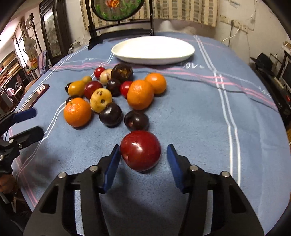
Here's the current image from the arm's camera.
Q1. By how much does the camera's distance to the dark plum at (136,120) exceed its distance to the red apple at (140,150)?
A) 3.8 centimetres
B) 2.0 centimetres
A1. A

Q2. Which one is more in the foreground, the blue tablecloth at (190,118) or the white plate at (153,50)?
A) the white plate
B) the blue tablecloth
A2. B

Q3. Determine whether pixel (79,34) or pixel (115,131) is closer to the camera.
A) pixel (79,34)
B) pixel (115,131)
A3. B

